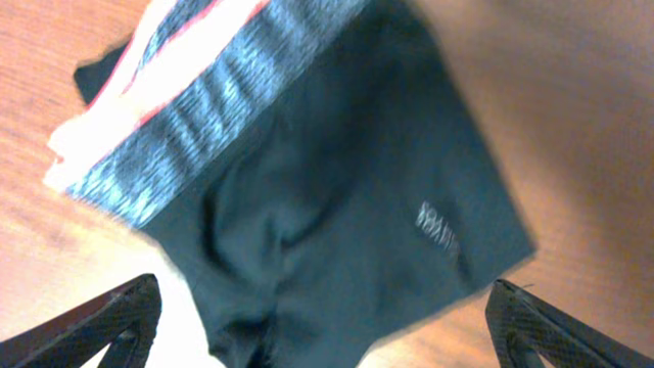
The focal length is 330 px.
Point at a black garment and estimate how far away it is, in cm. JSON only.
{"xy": [310, 244], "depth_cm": 21.7}
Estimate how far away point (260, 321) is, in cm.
22.2
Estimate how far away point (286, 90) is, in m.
0.217
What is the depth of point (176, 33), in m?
0.217
